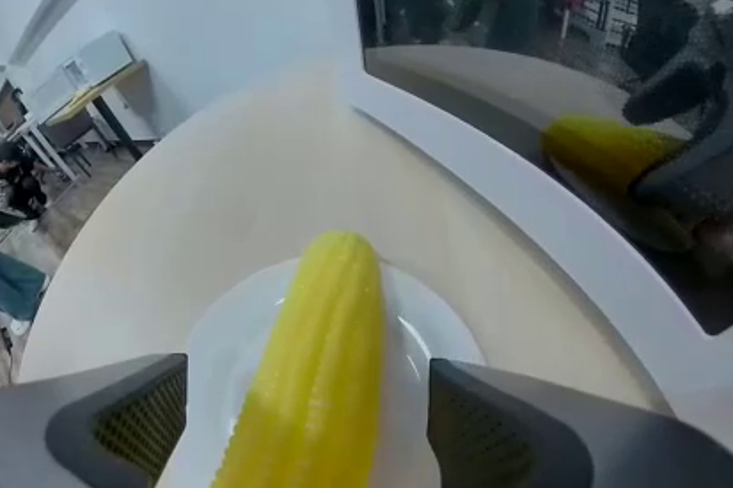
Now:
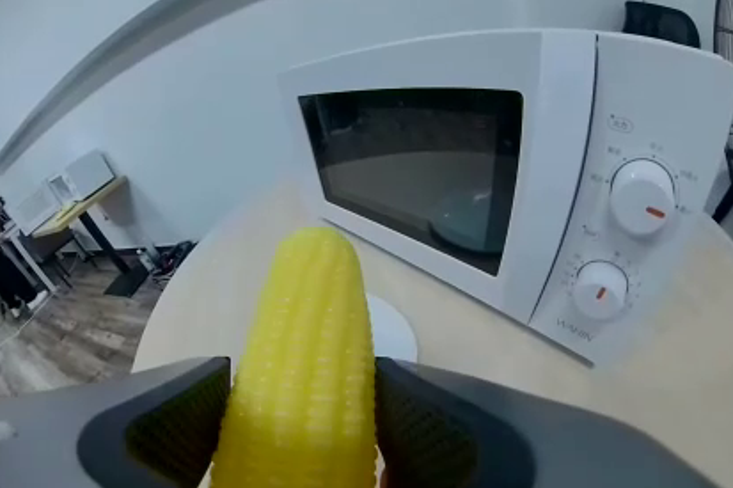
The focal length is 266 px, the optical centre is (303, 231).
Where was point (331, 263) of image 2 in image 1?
moved
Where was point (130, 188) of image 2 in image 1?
[150, 74]
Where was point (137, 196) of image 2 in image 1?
[157, 82]
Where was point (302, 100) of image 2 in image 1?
out of view
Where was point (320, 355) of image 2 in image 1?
moved
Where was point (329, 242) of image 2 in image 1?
moved
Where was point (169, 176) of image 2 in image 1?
[191, 60]
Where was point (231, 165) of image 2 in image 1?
[261, 51]
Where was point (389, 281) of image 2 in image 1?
[459, 249]
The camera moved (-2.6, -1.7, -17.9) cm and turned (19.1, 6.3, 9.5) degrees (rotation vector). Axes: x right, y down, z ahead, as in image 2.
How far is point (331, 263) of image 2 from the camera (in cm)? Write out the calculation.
Same point in image 1: it moved, so can't triangulate
Depth by eye ≈ 9.5 cm
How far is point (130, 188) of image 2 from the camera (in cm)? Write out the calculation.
Same point in image 1: (150, 74)
Lens distortion: too large to triangulate
Depth by eye ≈ 174.9 cm
